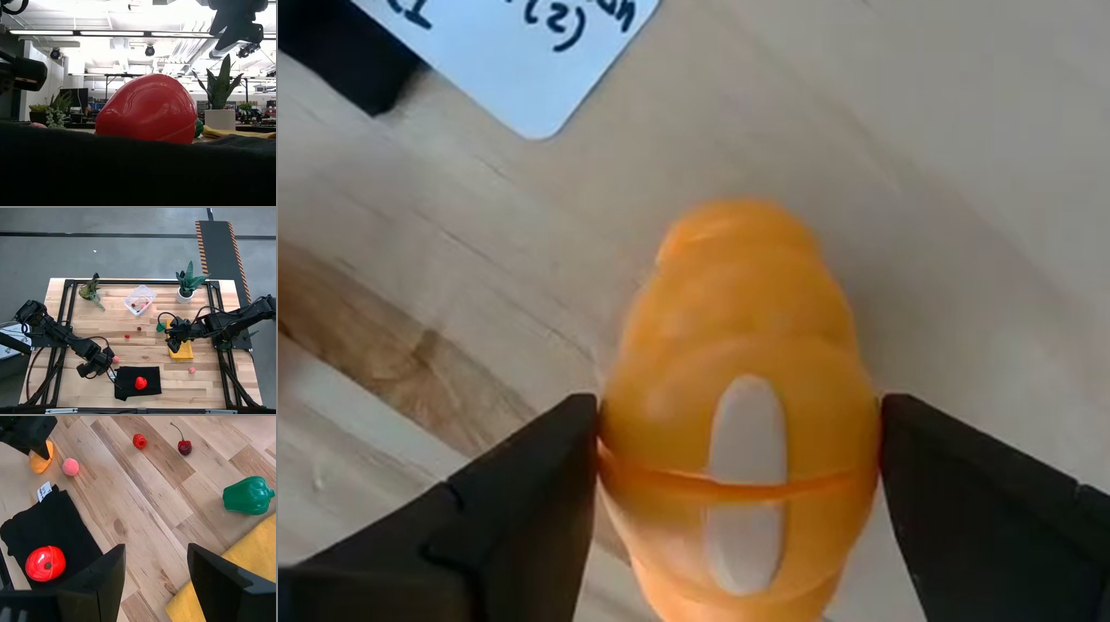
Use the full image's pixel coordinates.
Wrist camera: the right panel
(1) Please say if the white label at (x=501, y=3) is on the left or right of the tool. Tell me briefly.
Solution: Going by the photo, left.
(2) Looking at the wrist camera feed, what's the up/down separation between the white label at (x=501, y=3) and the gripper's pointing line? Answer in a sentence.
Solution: Move 0.064 meters up.
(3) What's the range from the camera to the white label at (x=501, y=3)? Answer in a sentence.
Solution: It's 0.111 meters away.
